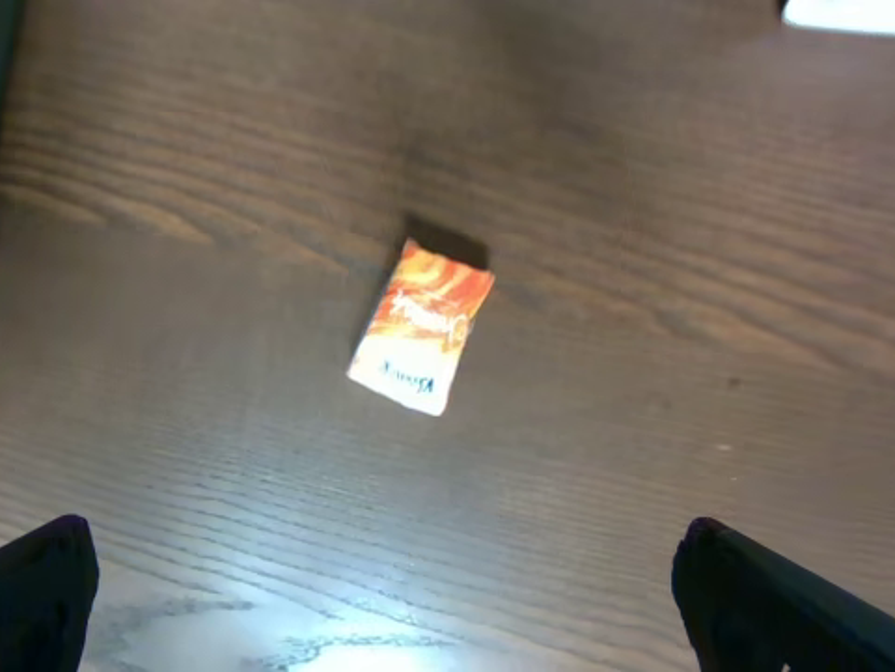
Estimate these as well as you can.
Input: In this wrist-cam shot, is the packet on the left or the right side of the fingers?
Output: right
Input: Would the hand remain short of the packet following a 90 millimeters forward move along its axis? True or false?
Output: True
